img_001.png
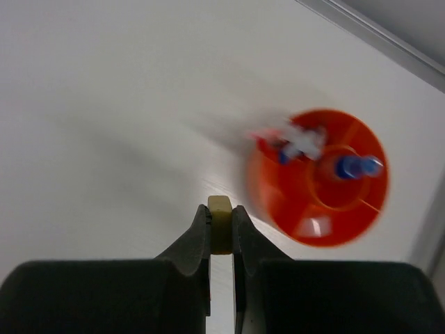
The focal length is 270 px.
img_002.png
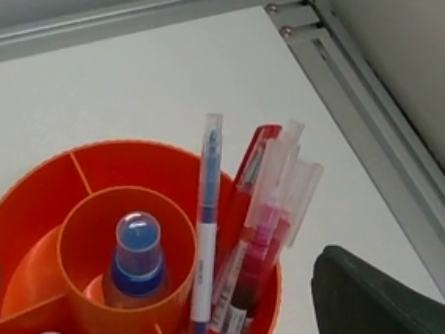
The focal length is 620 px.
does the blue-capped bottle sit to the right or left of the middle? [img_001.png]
right

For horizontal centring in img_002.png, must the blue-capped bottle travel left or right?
right

